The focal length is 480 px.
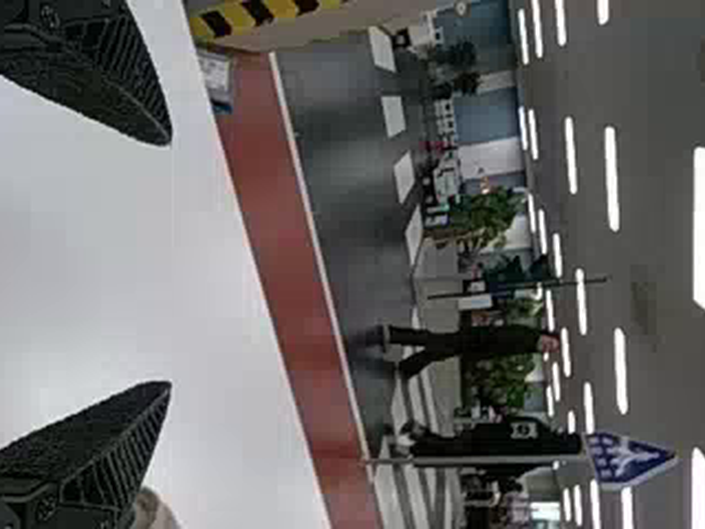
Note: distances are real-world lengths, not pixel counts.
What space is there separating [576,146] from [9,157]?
859.1 centimetres

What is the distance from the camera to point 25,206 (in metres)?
0.278

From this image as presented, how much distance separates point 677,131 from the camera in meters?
3.880

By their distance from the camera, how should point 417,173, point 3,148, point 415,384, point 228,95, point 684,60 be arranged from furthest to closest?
1. point 417,173
2. point 415,384
3. point 684,60
4. point 228,95
5. point 3,148

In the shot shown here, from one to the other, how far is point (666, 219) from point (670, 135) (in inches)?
31.64

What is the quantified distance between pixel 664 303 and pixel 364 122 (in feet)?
11.794

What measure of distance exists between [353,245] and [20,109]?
3.876 meters

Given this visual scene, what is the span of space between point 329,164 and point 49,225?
141.40 inches

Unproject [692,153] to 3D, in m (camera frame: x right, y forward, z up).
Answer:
(2.665, 3.668, 0.872)

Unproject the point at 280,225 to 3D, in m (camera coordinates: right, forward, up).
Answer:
(-0.416, 2.788, 0.225)

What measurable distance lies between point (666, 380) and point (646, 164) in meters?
2.250

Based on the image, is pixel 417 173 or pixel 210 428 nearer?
pixel 210 428

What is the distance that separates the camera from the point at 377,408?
13.919ft

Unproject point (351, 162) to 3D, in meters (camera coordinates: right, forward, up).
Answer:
(-0.009, 4.449, 0.955)

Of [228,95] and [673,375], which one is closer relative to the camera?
[228,95]

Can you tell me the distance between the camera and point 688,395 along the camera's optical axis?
14.325 ft

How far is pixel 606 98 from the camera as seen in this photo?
5746mm

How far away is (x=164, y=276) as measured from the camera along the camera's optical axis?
0.386 metres

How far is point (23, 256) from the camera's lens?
0.275 m

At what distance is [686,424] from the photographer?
14.859 feet

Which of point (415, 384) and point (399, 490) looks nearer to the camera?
point (399, 490)

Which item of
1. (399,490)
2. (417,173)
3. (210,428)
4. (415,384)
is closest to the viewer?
(210,428)

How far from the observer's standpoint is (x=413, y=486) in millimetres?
5058
